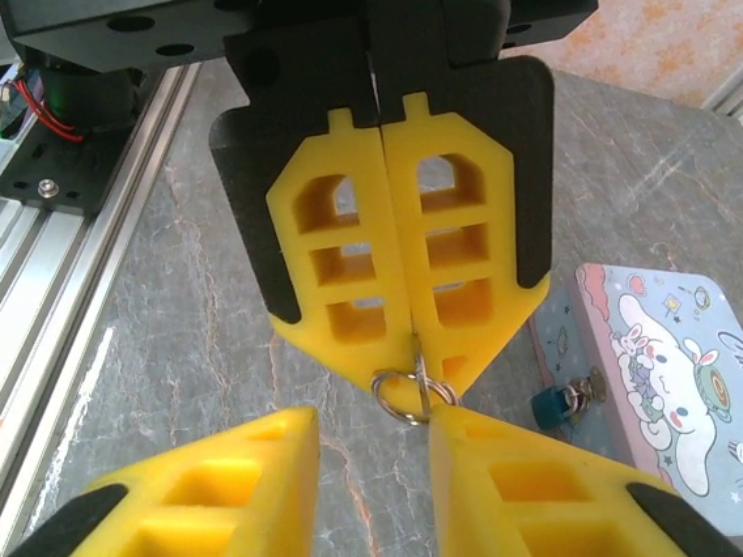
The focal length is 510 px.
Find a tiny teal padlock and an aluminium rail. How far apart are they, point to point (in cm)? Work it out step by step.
Tiny teal padlock: at (553, 405), depth ~ 35.3 cm
Aluminium rail: at (42, 232), depth ~ 35.6 cm
Offset in the image plane ~ 37.7 cm
Depth offset = 35.6 - 35.3 = 0.3 cm
Straight-line distance = sqrt(offset in the image plane**2 + depth offset**2) = sqrt(37.7**2 + 0.3**2) = 37.7 cm
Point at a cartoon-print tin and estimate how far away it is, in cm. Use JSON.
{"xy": [682, 374], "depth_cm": 33.2}
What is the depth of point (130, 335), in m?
0.330
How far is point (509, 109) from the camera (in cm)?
7.7
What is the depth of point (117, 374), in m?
0.314
